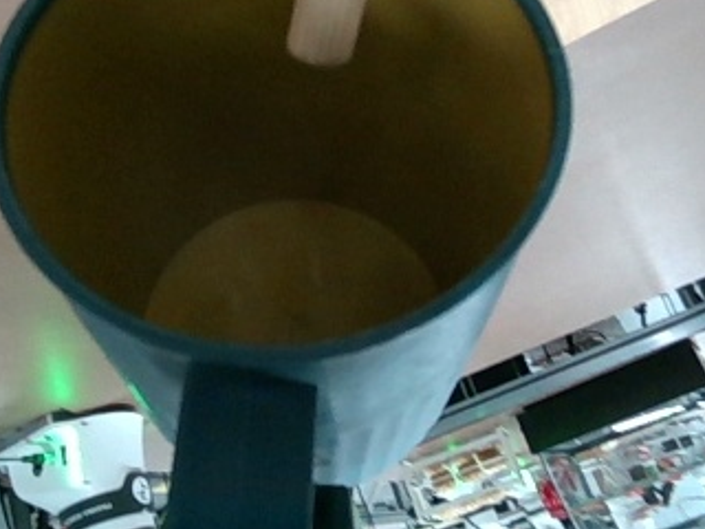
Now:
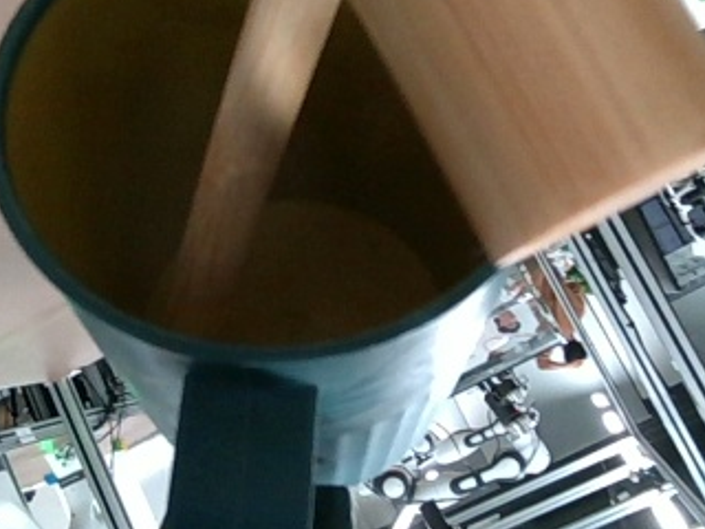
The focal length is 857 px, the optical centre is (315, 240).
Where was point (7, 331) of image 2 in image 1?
hidden
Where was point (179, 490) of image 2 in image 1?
on the gripper
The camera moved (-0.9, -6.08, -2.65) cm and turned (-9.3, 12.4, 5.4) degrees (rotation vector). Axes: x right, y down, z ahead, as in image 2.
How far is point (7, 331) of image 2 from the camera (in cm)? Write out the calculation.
Match in image 1: hidden, so can't triangulate
Depth by eye: about 125.1 cm
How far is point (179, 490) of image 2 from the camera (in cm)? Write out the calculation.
Match in image 1: it moves with the camera, so can't triangulate
Depth by eye: about 10.4 cm
